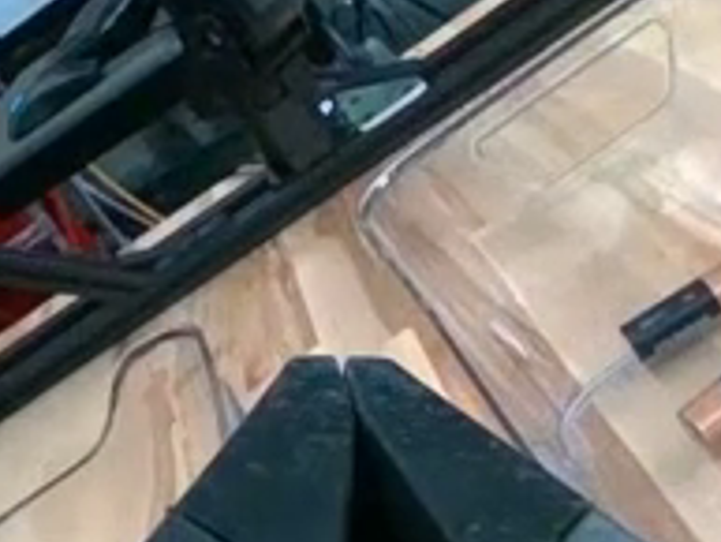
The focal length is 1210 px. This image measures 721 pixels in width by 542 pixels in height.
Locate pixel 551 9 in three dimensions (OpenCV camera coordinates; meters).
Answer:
(0.117, -0.164, 0.767)

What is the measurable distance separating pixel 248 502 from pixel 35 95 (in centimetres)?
124.8

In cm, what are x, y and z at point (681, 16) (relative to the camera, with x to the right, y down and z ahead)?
(17.1, -13.8, 66.8)

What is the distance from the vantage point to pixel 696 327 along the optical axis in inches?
17.28

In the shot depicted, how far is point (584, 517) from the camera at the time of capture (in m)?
0.076

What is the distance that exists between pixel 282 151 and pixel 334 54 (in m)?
0.085

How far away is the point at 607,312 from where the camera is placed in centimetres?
47.9

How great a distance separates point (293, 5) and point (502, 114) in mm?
141

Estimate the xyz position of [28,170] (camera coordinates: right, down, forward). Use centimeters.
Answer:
(-34.4, -10.4, 122.4)

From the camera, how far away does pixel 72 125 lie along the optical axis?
3.931 ft

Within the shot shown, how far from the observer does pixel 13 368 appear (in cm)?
78.8

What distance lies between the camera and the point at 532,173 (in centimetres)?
61.8

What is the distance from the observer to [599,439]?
42.0 cm

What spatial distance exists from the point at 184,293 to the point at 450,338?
0.280m

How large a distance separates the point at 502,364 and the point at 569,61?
0.283 metres

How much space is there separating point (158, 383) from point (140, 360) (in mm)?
47

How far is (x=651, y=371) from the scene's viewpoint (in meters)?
0.432

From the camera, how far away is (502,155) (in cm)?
65.7
